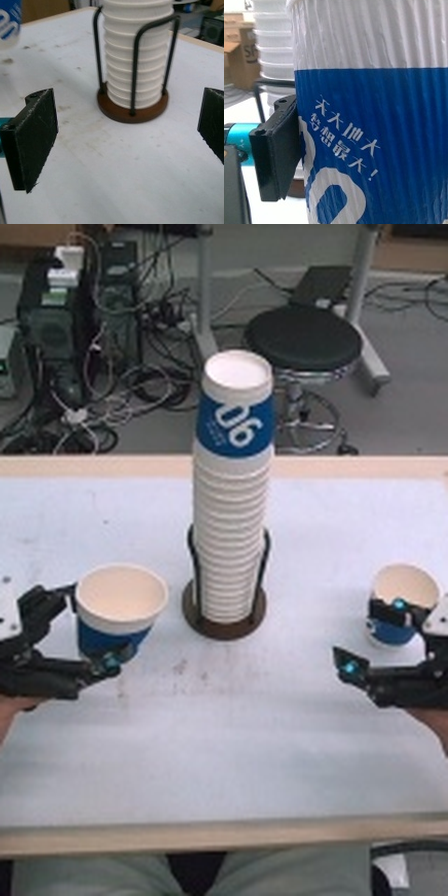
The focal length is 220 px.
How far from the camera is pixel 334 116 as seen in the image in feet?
0.23

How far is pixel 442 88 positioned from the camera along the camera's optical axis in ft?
0.21

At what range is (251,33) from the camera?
2443 millimetres

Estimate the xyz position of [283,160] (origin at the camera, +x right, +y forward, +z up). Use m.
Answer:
(-0.017, 0.077, -0.016)

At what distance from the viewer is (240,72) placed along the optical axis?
100.30 inches

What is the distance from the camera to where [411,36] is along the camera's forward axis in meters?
0.06

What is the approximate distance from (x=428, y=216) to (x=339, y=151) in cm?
3.6

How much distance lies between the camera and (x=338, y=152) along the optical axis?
7.1 cm

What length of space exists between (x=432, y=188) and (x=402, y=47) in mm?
46

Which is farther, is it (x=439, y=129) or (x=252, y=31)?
(x=252, y=31)

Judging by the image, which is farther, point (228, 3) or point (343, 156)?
point (228, 3)

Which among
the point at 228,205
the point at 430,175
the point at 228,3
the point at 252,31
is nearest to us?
the point at 228,205

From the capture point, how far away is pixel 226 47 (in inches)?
96.11

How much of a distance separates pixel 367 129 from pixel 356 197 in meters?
0.02

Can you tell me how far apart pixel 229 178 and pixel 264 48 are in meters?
0.17

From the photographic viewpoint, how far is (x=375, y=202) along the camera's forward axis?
7.0 centimetres

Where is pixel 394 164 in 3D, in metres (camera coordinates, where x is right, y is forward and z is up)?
(0.018, 0.066, -0.016)

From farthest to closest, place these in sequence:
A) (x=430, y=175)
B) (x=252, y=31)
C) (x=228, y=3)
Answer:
(x=228, y=3), (x=252, y=31), (x=430, y=175)

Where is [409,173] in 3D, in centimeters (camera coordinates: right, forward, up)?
(2.3, 6.7, -1.9)

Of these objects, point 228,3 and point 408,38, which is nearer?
point 408,38

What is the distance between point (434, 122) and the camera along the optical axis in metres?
0.07
